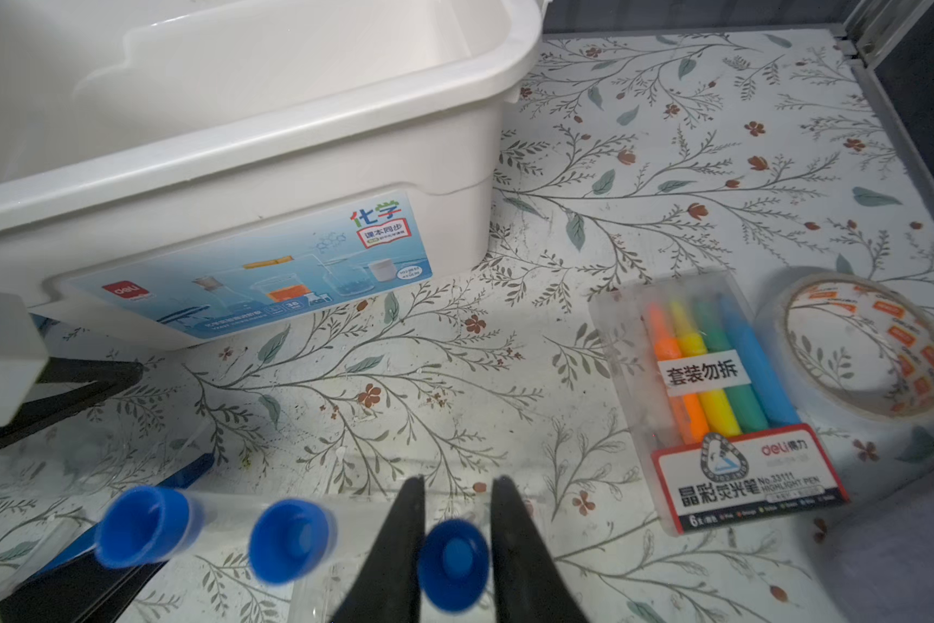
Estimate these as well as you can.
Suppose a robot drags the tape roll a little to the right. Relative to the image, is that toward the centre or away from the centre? away from the centre
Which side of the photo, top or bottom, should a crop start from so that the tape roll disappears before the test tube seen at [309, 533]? top
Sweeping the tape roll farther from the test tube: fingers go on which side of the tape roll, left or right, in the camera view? left
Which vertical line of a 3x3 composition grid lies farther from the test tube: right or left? right
